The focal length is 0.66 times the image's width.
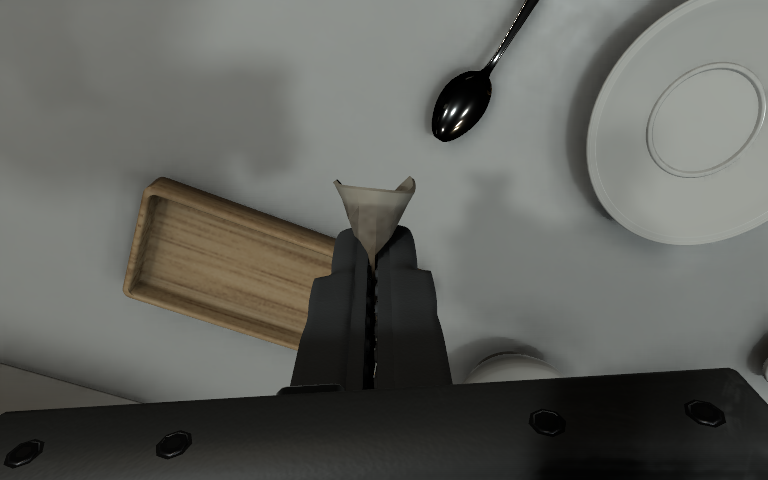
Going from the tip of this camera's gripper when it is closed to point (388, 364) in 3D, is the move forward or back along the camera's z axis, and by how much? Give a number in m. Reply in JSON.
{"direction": "back", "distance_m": 0.063}

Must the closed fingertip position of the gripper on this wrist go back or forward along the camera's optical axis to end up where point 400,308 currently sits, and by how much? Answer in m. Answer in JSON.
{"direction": "back", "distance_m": 0.047}

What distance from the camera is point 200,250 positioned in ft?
1.128

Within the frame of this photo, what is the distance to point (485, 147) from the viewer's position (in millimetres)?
317

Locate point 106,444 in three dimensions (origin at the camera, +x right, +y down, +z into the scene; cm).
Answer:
(-3.8, 2.8, 7.0)

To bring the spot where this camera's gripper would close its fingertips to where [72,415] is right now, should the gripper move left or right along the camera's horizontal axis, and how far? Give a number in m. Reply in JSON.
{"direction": "left", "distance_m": 0.044}

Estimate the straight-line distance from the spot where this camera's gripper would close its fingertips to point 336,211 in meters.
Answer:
0.177

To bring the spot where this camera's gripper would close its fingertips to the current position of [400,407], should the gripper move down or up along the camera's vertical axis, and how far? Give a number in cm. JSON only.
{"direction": "down", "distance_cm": 1.9}

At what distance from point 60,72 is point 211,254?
13.7 cm

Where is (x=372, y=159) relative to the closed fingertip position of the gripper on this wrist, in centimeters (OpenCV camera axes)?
(-0.5, -5.5, 15.7)

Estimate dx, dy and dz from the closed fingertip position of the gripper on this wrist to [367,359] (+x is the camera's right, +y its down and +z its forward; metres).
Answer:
(-0.001, 0.021, -0.055)

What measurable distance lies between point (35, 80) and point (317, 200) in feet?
0.581

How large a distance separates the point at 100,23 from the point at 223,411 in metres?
0.289

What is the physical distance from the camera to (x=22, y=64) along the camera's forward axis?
295 millimetres

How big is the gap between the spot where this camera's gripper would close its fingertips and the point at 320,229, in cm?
18.3

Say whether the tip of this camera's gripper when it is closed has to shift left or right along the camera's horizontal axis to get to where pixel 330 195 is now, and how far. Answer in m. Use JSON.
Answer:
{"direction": "left", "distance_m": 0.032}

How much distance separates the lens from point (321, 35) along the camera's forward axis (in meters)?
0.288

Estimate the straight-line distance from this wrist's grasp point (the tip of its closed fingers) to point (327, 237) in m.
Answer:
0.179

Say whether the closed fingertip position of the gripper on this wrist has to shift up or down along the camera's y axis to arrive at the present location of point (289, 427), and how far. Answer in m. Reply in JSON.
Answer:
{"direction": "down", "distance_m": 0.021}

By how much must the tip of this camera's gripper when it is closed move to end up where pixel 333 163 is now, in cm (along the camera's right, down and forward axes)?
(-2.9, -5.3, 15.8)
